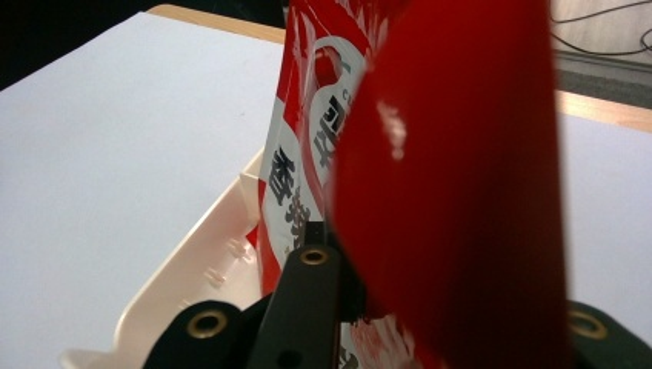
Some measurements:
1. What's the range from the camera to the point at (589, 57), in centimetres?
about 130.5 cm
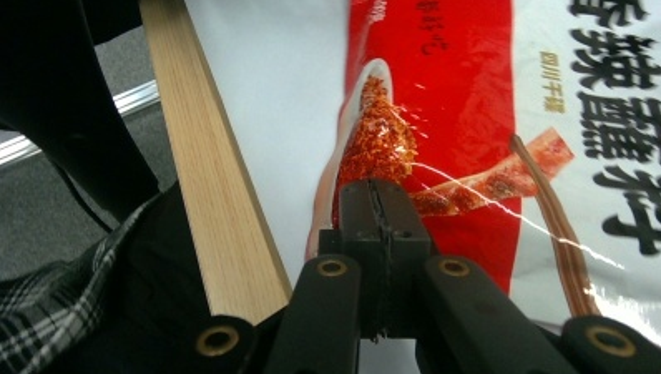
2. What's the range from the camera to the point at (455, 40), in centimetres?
about 13.4 cm
